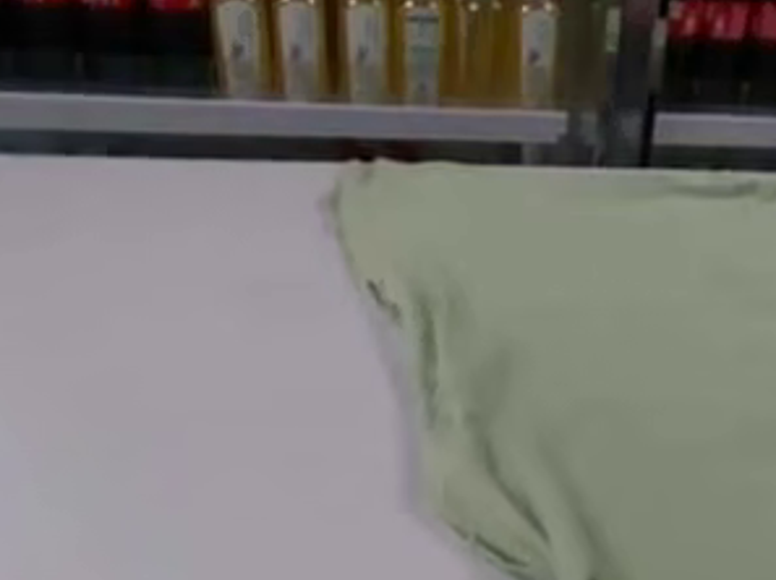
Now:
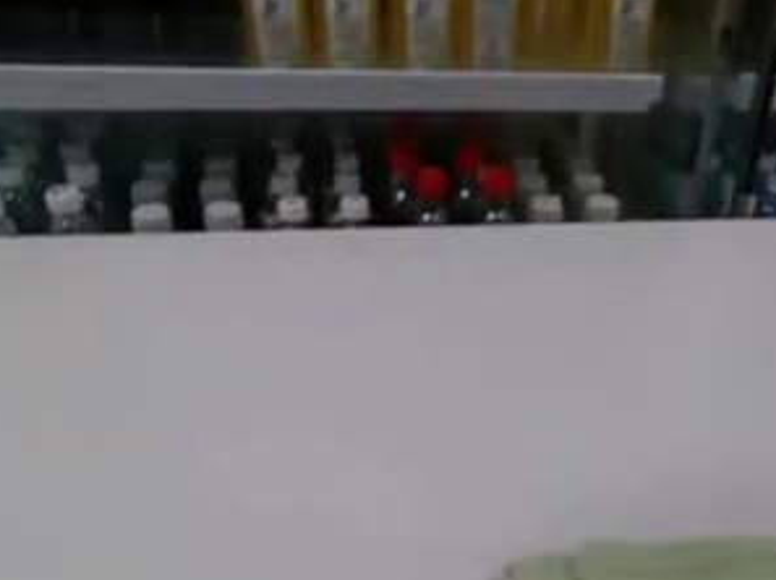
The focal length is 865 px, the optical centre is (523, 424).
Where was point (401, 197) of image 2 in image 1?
hidden
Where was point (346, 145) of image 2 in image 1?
hidden
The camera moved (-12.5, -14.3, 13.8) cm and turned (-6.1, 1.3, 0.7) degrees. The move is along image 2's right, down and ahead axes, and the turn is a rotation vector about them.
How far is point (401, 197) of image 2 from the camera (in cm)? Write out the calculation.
Same point in image 1: hidden, so can't triangulate
Depth: about 97.3 cm
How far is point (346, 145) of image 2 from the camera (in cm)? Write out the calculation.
Same point in image 1: hidden, so can't triangulate
Depth: about 105.6 cm
